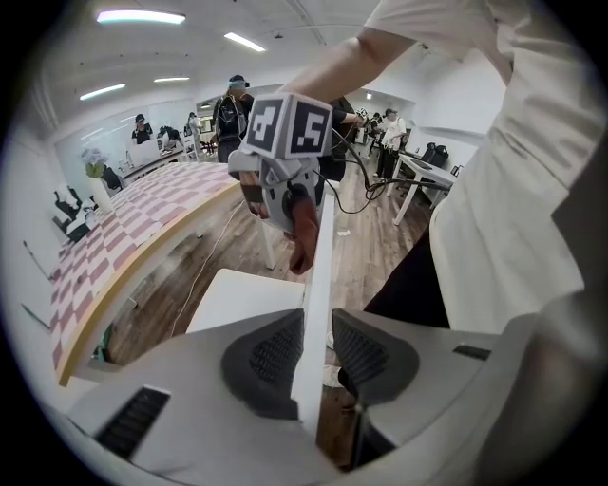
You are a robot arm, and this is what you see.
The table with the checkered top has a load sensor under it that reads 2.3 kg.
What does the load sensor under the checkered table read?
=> The load sensor reads 2.3 kg.
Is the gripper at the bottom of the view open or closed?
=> Slightly open
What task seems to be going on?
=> Handling items with hand-held grippers
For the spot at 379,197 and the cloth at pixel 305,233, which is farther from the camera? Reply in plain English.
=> The spot at 379,197 sits farther back.
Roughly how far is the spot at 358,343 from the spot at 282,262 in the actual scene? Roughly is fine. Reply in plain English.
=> It's about 109 cm.
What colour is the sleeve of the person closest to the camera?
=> The sleeve is white or cream.
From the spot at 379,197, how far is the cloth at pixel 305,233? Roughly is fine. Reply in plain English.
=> ~233 cm
